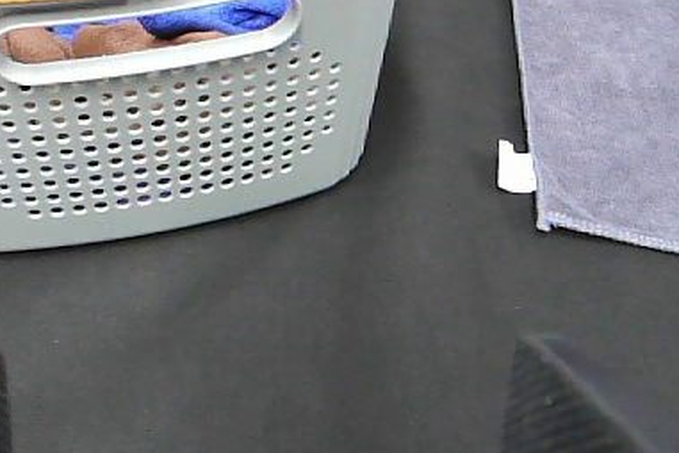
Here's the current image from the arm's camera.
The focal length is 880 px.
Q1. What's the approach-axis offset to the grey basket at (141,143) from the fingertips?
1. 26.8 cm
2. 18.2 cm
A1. 1

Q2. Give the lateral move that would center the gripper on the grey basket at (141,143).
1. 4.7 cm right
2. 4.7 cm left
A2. 2

